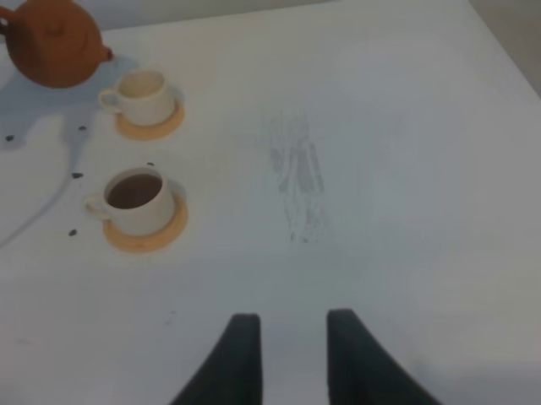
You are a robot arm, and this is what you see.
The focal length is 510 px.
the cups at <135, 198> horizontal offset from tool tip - 11.4 centimetres left.
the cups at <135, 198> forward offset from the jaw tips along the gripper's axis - 29.6 centimetres.
